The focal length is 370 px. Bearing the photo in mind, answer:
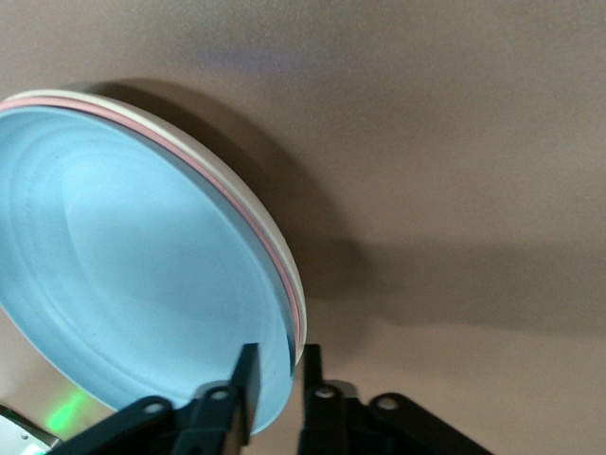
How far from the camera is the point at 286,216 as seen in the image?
16.9cm

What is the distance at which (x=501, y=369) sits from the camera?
0.179 metres

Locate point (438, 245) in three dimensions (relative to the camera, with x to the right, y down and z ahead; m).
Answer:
(0.056, 0.007, 0.152)

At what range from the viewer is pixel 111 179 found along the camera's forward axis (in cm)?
17.1

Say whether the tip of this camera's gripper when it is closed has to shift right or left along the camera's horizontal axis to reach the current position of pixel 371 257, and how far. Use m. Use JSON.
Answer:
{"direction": "right", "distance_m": 0.041}

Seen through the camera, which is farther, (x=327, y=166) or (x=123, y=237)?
(x=123, y=237)

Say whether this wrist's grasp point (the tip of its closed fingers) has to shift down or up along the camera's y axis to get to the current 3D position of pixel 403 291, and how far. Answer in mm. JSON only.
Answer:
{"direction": "up", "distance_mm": 30}

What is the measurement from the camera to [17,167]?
175 millimetres

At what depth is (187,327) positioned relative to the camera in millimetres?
216

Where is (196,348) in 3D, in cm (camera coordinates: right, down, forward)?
(-6.6, 7.3, 22.2)

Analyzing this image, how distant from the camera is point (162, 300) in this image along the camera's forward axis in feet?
0.694

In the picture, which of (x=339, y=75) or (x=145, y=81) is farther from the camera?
(x=145, y=81)

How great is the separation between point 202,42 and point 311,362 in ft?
0.424

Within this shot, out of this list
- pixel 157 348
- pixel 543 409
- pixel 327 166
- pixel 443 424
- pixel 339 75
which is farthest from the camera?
pixel 157 348

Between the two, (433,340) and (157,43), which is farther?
(433,340)

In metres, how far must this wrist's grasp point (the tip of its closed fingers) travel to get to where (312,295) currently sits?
0.041

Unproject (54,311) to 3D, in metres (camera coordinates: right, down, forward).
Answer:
(-0.163, 0.053, 0.236)

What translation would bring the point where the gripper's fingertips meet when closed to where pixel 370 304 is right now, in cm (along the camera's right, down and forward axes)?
(4.4, -2.2, 2.1)

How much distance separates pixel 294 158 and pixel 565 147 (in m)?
0.095

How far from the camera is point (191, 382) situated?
0.778 feet

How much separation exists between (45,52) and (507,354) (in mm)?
256

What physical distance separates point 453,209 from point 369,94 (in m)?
0.054

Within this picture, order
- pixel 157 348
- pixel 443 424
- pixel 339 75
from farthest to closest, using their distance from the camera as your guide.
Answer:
1. pixel 157 348
2. pixel 339 75
3. pixel 443 424

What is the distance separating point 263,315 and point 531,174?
5.13 inches

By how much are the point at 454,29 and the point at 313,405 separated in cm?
12.1

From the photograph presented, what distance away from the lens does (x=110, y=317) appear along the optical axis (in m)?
0.238

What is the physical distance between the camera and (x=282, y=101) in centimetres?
14.1
